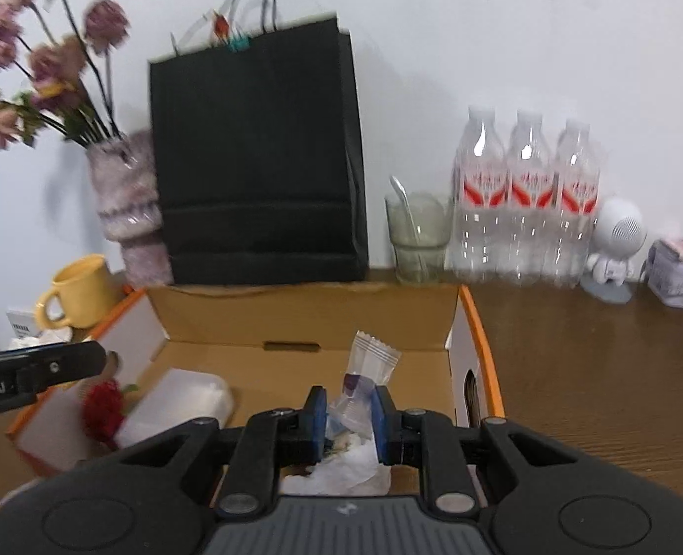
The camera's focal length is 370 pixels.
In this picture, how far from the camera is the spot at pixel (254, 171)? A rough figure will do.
16 inches
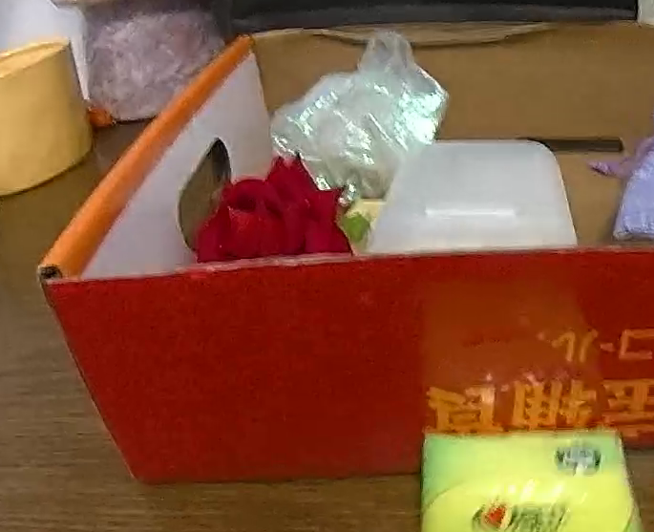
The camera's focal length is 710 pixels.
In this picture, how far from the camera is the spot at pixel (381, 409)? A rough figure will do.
7 inches
